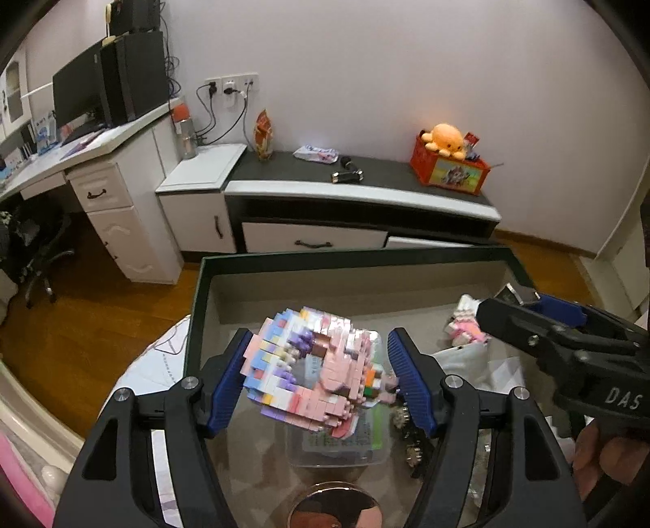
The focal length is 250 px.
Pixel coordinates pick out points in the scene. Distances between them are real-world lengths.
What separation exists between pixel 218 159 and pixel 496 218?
1258 millimetres

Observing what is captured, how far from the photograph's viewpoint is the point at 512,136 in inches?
36.24

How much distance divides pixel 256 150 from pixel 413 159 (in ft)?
2.43

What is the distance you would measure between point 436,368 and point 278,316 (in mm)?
68

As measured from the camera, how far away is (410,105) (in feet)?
2.98

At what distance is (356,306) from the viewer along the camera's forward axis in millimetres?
207

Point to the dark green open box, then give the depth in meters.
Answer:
(345,257), 0.181 meters

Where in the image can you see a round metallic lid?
[333, 507]

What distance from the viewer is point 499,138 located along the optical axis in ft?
3.12

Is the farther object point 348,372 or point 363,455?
point 363,455

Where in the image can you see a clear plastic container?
(337, 443)

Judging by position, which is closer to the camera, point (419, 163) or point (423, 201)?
point (423, 201)

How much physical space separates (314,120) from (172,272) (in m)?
0.96

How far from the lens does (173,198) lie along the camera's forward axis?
0.85m

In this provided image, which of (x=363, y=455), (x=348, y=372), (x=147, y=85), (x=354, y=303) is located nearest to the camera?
(x=348, y=372)

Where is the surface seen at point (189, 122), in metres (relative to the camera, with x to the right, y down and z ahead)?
(-0.576, -0.644, 0.860)

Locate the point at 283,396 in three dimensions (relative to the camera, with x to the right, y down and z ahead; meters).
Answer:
(-0.013, 0.046, 0.080)

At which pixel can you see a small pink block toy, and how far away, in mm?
[467,324], 175 mm

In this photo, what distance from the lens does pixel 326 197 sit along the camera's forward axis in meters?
0.87

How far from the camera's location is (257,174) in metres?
0.94

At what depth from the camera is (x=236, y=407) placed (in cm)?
14.9
